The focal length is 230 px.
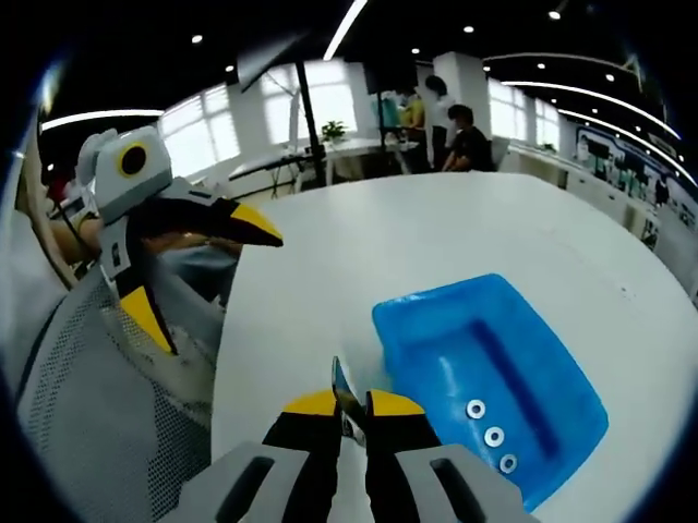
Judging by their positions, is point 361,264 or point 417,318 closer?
point 417,318

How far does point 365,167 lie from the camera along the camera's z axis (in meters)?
2.415

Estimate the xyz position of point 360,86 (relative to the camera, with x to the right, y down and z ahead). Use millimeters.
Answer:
(134, -3235, 2882)

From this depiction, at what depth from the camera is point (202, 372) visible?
0.654ft

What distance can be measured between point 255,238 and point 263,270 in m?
0.169

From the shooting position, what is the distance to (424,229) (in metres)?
0.371

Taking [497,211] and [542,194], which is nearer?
[497,211]

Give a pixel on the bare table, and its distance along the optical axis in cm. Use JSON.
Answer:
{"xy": [436, 229], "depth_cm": 36.6}

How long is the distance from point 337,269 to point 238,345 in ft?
0.514

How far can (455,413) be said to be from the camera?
0.137 meters

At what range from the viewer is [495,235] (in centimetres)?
33.5

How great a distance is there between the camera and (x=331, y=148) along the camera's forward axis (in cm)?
189.7

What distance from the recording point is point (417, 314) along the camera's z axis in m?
0.176

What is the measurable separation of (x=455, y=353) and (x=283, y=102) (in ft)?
13.458

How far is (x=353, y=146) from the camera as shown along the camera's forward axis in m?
1.851

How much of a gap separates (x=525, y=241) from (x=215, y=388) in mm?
479

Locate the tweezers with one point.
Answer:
(339, 384)

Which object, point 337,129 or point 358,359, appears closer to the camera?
point 358,359

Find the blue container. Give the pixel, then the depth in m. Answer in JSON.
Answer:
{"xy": [406, 328], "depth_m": 0.181}

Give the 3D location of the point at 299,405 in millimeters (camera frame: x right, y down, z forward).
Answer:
(-21, 51, 81)
